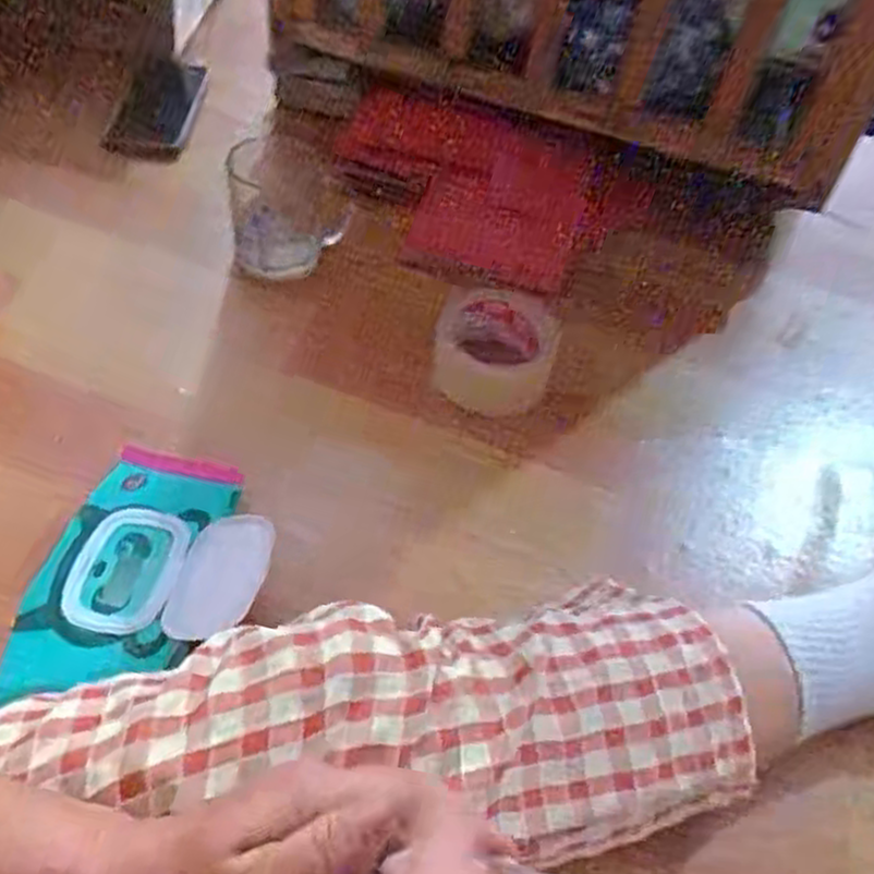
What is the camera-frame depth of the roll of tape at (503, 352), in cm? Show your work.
Edge pixels: (493, 288), (493, 417)
Physical size across the line of sight ≈ 10.9 cm
Size in the image = 417 - 288 = 129 px
Focal length ≈ 840 px
Depth = focal length × physical size / size in the image = 840 × 10.9 / 129 = 71.0 cm
